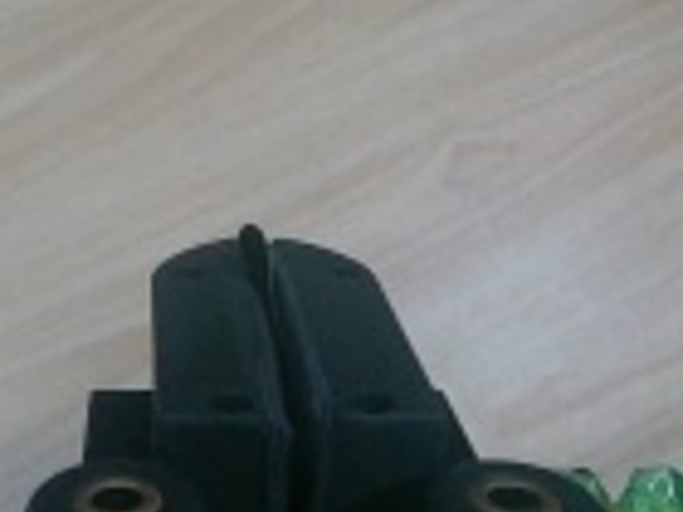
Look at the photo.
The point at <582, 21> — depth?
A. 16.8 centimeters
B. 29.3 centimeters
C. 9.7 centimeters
B
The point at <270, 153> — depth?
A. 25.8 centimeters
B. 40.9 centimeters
A
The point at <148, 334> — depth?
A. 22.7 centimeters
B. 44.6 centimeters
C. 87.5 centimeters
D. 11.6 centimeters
A
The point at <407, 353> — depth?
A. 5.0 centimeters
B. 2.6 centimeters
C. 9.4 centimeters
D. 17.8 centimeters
C
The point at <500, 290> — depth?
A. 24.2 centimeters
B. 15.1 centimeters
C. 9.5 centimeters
A
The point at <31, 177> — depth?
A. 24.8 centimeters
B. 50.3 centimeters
A
